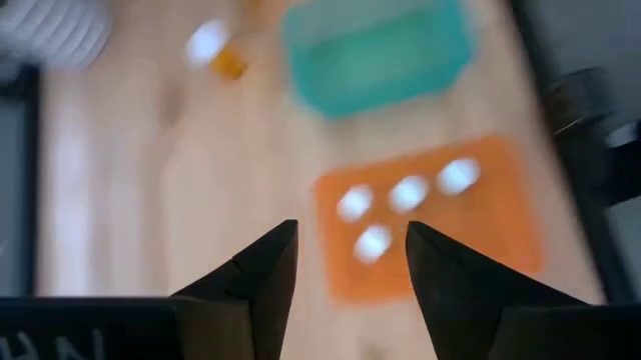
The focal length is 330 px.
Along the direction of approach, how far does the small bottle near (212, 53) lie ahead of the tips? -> 33.4 centimetres along the approach axis.
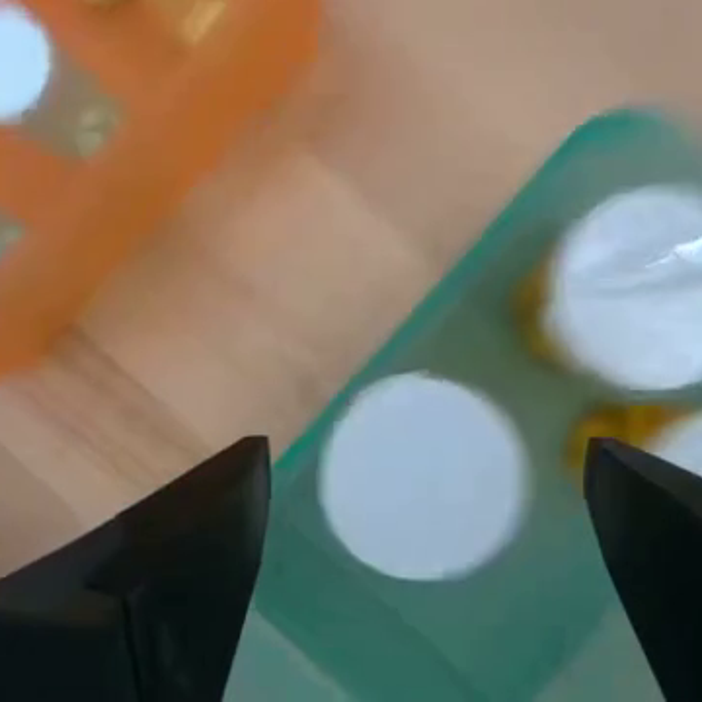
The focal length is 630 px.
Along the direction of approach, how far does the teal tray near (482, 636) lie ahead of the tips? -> 6.2 centimetres along the approach axis.
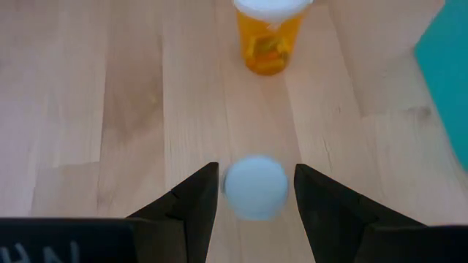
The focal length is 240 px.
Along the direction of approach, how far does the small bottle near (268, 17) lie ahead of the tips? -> 4.7 centimetres along the approach axis.
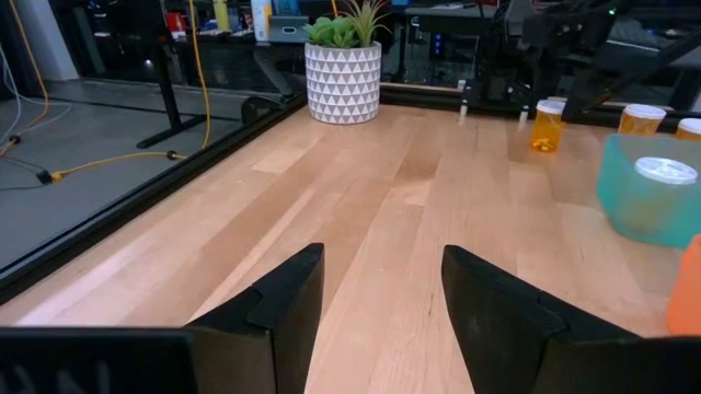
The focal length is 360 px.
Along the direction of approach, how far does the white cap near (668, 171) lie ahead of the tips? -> 21.4 centimetres along the approach axis.
